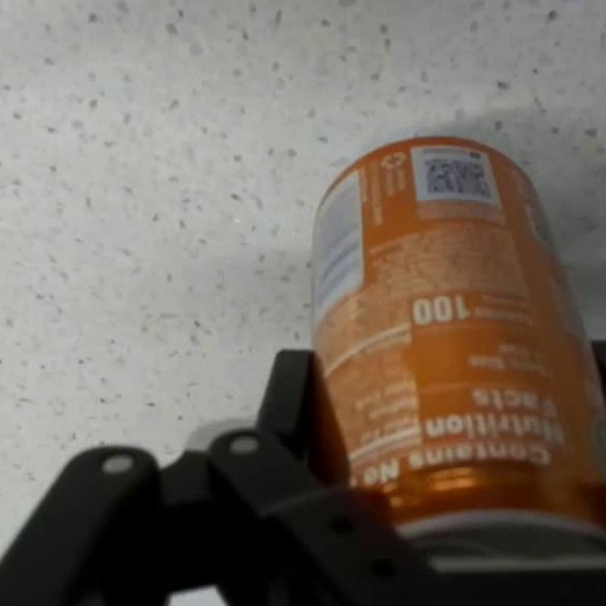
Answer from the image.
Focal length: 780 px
(1) i wonder if the orange soda can @ x=448, y=323 is wider than 3.1 inches
(yes/no)
Solution: no
